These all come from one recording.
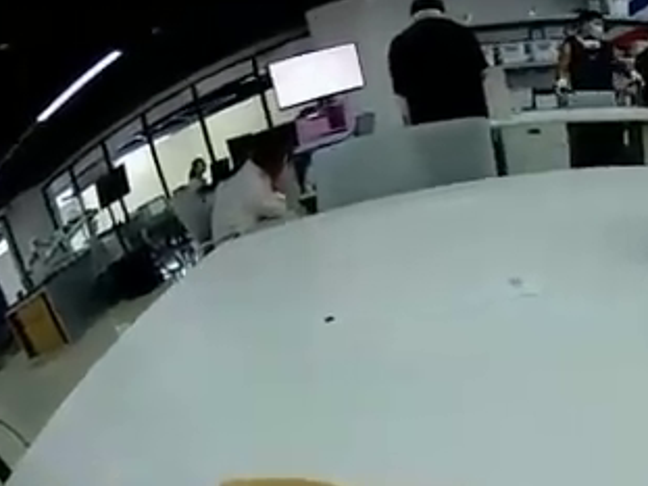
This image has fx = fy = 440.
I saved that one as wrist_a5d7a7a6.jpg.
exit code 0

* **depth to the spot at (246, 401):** 39 cm
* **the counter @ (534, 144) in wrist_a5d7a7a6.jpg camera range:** 222 cm
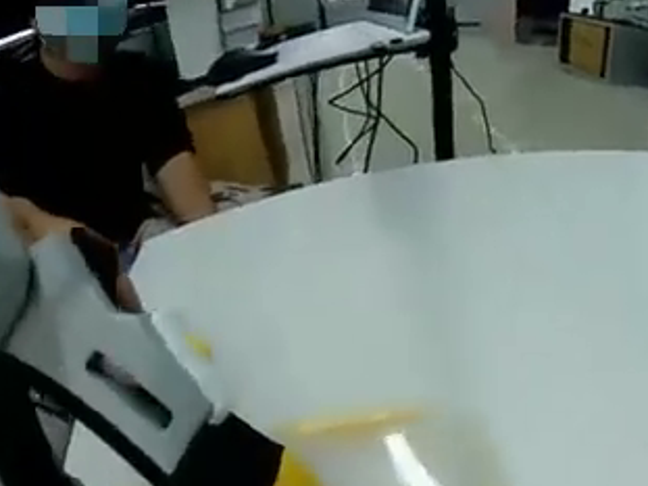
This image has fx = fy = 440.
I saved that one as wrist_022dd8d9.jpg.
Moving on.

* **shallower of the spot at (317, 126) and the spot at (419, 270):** The spot at (419, 270)
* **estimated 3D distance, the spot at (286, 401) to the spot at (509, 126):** 253 cm
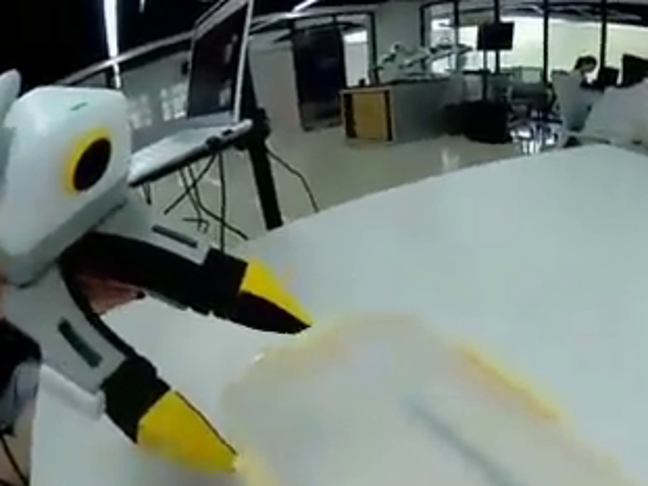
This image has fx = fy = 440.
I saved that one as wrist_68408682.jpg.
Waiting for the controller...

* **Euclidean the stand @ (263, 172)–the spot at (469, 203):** 43 cm
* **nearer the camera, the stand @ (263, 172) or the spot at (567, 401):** The spot at (567, 401)
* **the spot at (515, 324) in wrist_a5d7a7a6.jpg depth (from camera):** 36 cm
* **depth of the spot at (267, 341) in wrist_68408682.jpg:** 36 cm
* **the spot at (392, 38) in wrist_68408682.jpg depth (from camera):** 539 cm
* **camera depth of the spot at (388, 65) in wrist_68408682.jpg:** 477 cm
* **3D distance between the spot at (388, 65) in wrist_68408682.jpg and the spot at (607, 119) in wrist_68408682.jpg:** 342 cm
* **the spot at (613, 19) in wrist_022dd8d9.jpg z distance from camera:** 322 cm
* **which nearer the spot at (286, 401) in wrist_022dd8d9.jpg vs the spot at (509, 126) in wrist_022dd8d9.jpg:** The spot at (286, 401) in wrist_022dd8d9.jpg
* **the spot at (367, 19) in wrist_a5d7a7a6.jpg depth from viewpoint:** 362 cm
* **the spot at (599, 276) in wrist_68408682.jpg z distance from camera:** 35 cm
